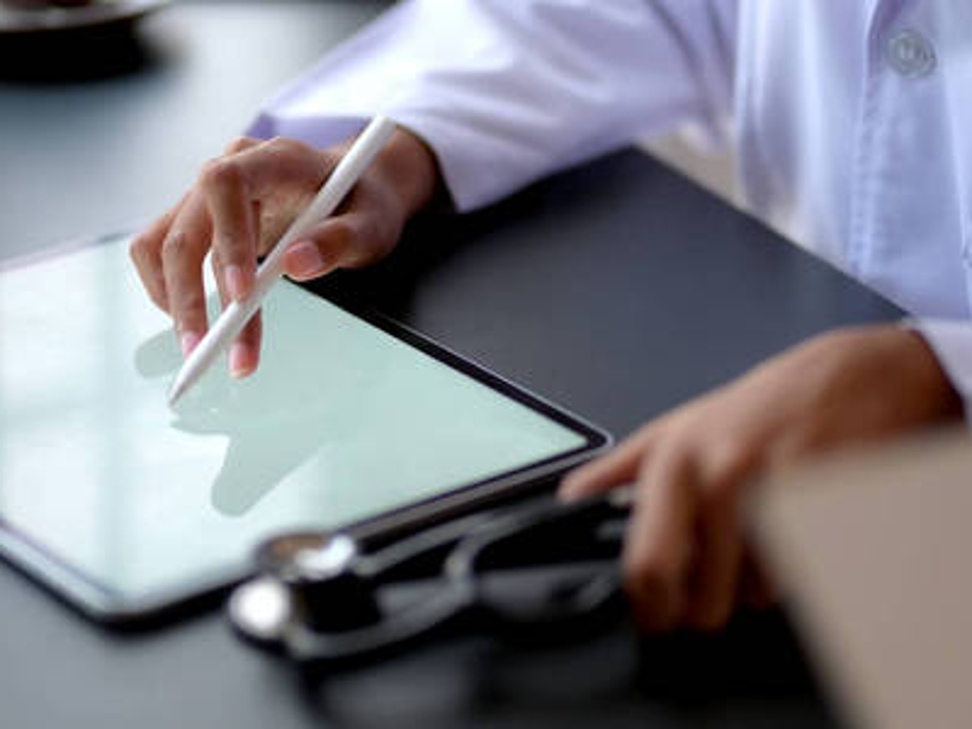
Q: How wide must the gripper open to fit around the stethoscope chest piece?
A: 4.8 centimetres.
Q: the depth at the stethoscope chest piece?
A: 91.6 centimetres.
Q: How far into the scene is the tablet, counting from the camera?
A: 105.3 centimetres.
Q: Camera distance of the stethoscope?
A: 92.7 centimetres.
